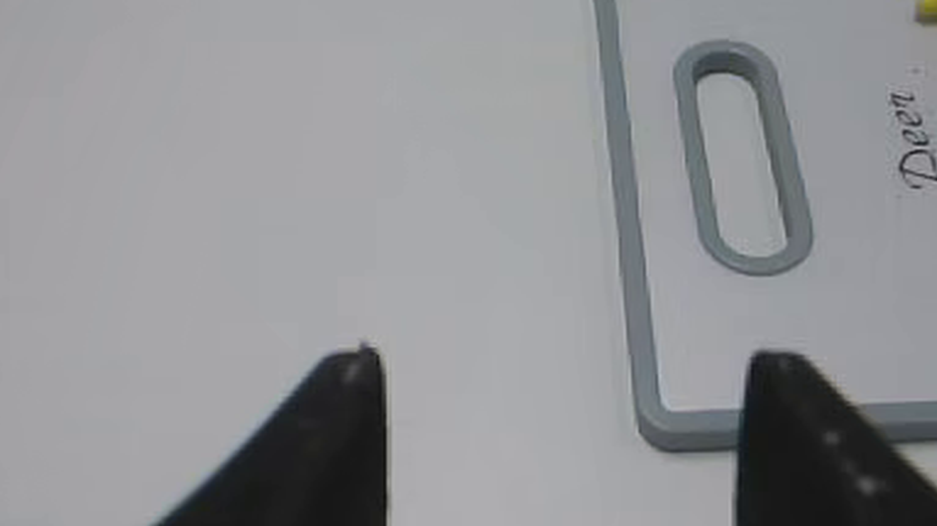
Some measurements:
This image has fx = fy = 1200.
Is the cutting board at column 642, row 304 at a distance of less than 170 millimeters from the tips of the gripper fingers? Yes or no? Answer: No
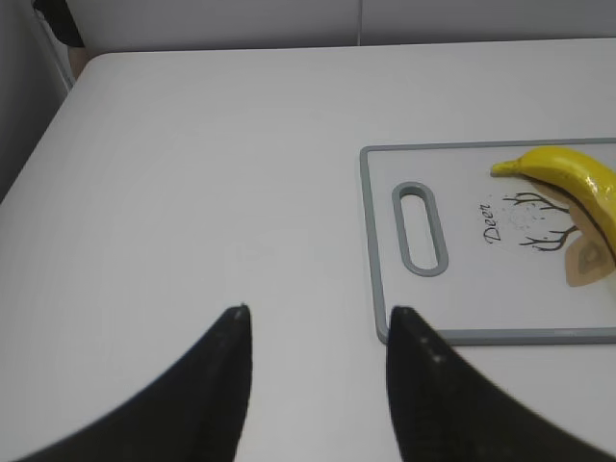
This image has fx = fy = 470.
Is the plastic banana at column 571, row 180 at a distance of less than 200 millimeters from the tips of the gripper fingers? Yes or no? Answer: No
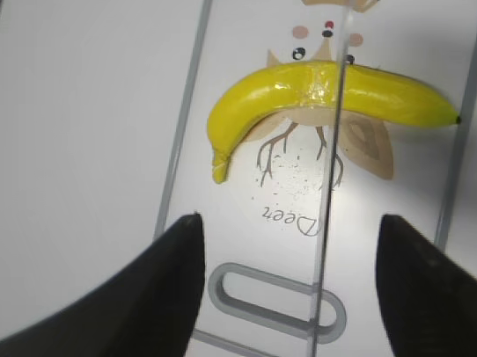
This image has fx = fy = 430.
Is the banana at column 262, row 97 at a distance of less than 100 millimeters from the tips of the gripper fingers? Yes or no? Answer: No
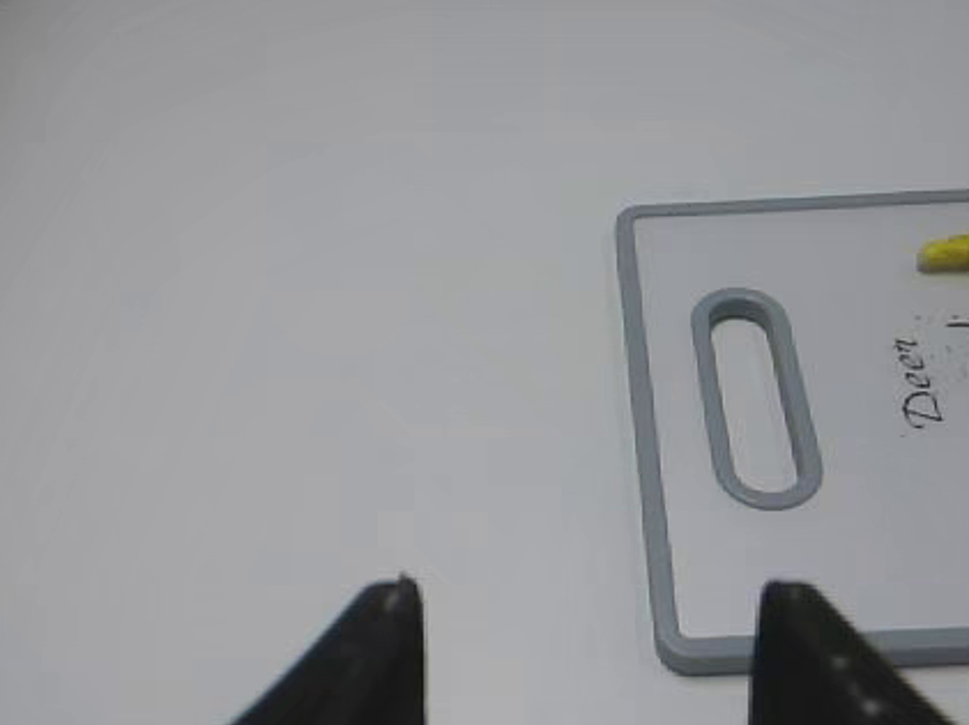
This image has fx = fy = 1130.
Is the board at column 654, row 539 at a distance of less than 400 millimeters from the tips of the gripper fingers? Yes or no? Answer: Yes
